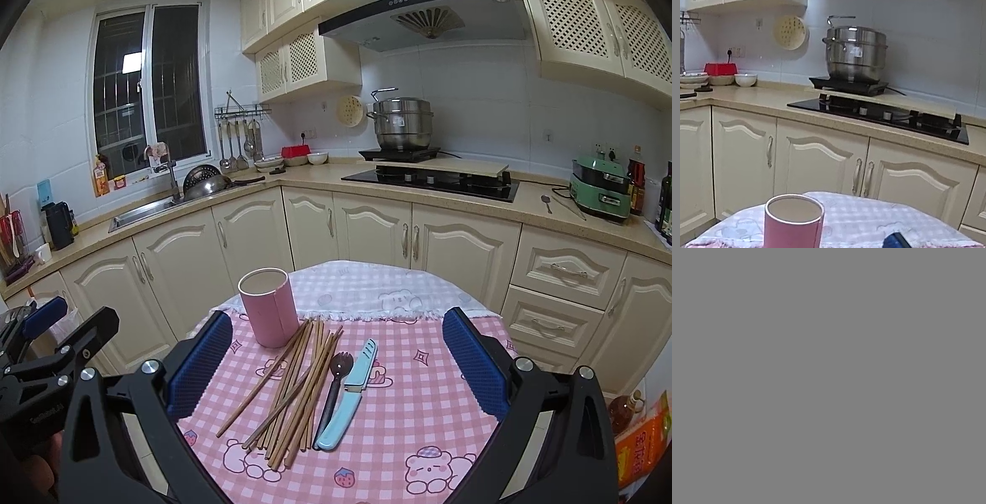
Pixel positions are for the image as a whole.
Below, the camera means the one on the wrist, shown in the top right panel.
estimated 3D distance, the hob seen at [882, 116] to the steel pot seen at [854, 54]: 30 centimetres
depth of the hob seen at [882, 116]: 110 centimetres
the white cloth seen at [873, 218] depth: 56 centimetres
